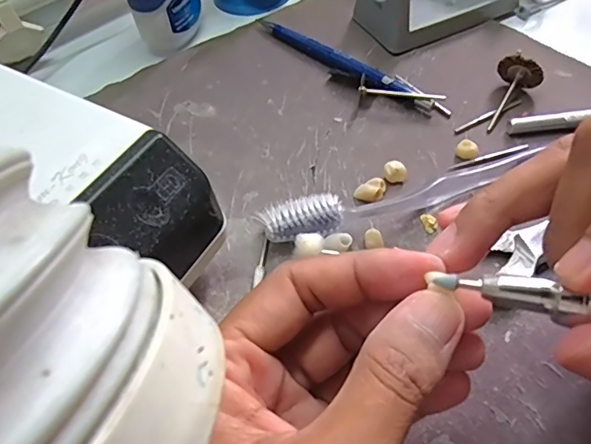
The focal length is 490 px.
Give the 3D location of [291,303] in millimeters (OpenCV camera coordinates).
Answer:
(-1, 24, 143)

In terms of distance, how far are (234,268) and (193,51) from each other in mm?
172

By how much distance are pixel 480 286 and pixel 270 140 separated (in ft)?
0.538

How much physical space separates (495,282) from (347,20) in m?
0.256

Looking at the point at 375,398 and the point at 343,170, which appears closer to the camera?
the point at 375,398

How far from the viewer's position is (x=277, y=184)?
24.7 centimetres

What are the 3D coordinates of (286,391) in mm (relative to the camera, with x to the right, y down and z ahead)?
(-3, 51, 146)

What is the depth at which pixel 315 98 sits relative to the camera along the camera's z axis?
0.285 m

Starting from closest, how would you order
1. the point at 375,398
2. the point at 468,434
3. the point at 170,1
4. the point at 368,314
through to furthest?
1. the point at 375,398
2. the point at 368,314
3. the point at 468,434
4. the point at 170,1

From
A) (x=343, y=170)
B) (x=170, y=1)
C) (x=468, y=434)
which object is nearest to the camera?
(x=468, y=434)

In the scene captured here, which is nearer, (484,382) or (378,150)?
(484,382)

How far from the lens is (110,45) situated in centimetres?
33.5

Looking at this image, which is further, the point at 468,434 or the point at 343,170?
the point at 343,170

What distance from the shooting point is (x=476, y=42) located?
1.001ft

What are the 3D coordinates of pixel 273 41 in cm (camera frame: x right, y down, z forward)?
(-1.5, -11.7, 31.9)

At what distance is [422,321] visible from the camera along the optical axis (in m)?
0.127

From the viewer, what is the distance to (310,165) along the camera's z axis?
25.2 centimetres

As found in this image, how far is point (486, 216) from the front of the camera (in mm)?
137

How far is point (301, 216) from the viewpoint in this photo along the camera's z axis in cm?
21.6

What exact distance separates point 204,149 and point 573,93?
0.675 ft

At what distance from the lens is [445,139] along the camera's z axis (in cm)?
25.8

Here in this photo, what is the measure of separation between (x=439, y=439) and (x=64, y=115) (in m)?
0.180

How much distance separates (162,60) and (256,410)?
10.21 inches
